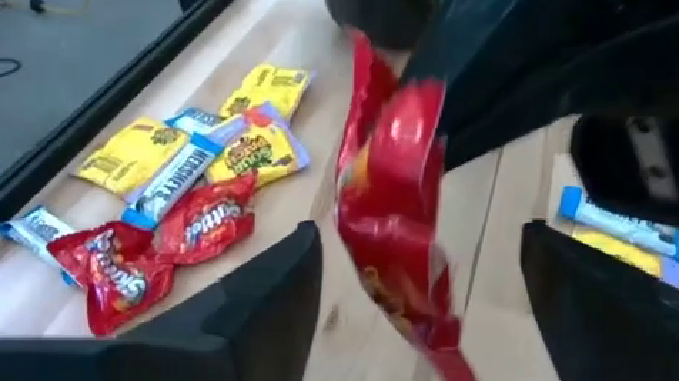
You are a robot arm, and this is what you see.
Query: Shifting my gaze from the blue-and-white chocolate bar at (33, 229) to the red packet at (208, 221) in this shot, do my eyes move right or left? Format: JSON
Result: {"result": "right"}
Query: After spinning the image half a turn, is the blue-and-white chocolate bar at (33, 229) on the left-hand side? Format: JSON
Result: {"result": "no"}
